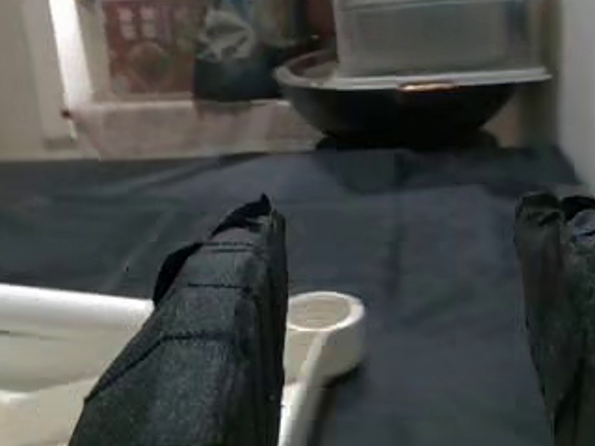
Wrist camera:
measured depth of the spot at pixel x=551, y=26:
89.1 centimetres
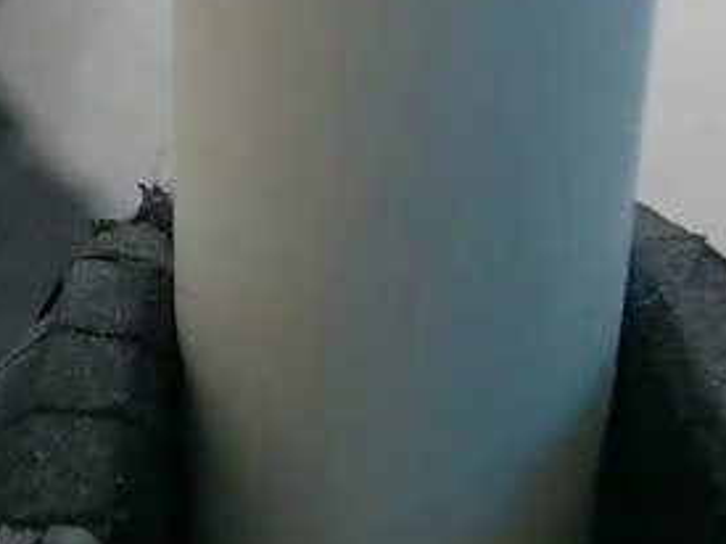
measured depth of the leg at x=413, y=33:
5.9 centimetres
